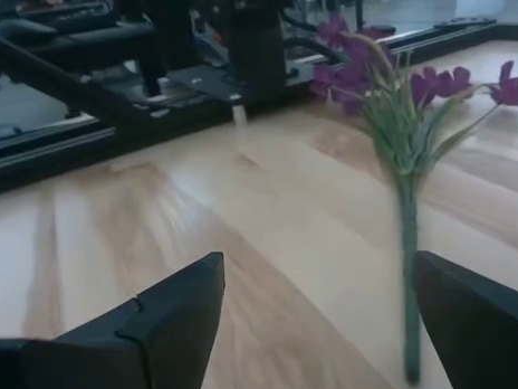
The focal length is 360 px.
(1) How far must I translate sideways so my jaws align with the stem at (406, 197)? Reply in plain English.
Solution: The arm's lateral step to align the jaws with the stem at (406, 197) is 5.7 centimeters right.
(2) What is the forward (approach-axis) distance from the jaw tips to the stem at (406, 197)? Reply in plain English.
Solution: Only counting the approach direction, the stem at (406, 197) is forward of the fingertip plane by 9.3 centimeters.
